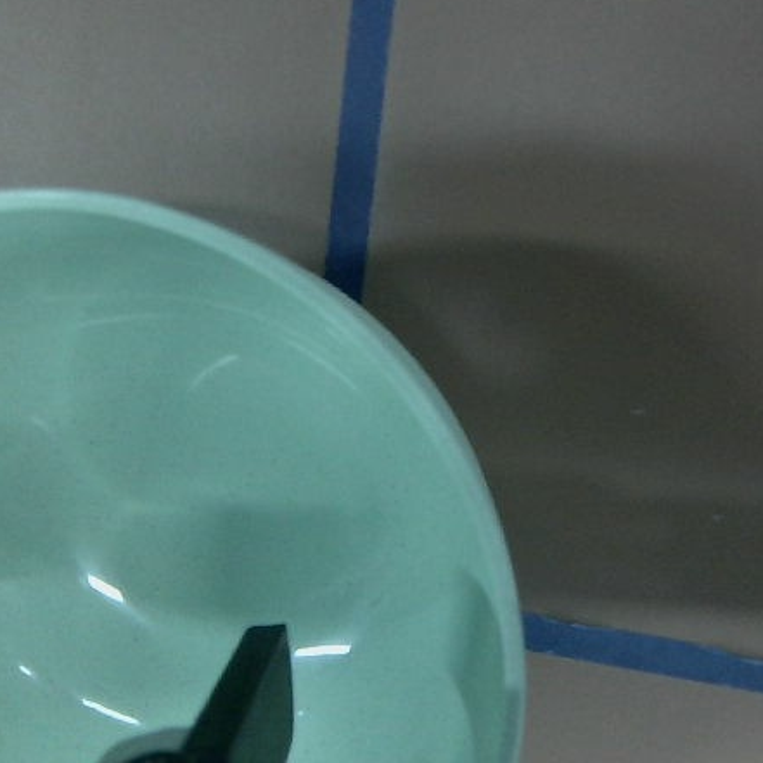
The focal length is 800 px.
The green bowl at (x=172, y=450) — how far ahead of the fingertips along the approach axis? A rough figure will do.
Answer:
3 centimetres.
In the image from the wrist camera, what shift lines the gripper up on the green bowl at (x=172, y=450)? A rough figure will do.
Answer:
Left by 8 centimetres and up by 3 centimetres.
